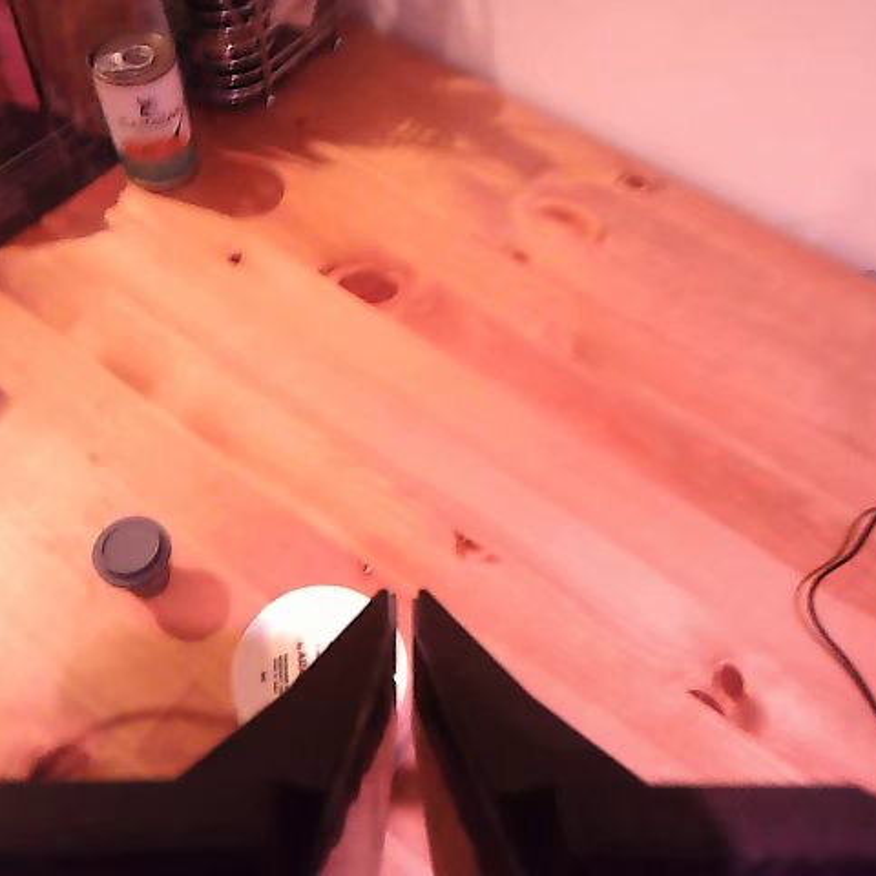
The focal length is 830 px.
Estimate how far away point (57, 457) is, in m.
0.47
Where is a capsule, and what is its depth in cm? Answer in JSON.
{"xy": [134, 550], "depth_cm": 39.9}
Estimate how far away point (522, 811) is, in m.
0.06
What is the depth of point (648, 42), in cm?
53.8
